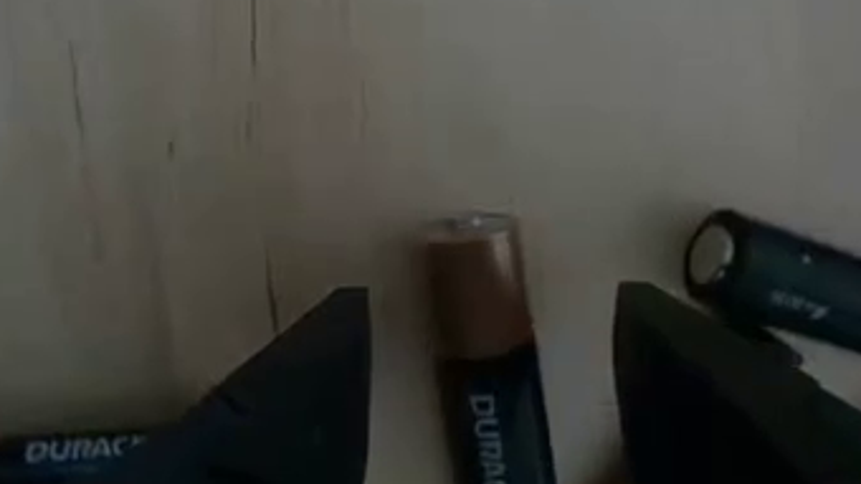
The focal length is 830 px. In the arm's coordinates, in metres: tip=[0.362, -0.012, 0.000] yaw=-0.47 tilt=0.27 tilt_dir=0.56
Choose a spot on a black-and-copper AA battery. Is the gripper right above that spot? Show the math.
Black-and-copper AA battery: pixel (497, 426)
Where the gripper would land: (472, 317)
Error right in the picture ≈ 0.004 m
Error up in the picture ≈ -0.014 m
Picture right, in the arm's axes = (cos(yaw), sin(yaw)) = (cos(-0.47), sin(-0.47)) = (0.892, -0.453)
Picture up, in the arm's axes = (-sin(yaw), cos(yaw)) = (0.453, 0.892)
Move = error right × picture right + error up × picture up = 0.004 × (0.892, -0.453) + (-0.014) × (0.453, 0.892) = (-0.003, -0.014) m
New position = tip + move = (0.362, -0.012) + (-0.003, -0.014) = (0.359, -0.026) m
Length of the move = √((-0.003)² + (-0.014)²) = 0.014 m
Lined up (within 0.02 m)? 0.014 < 0.02, so yes
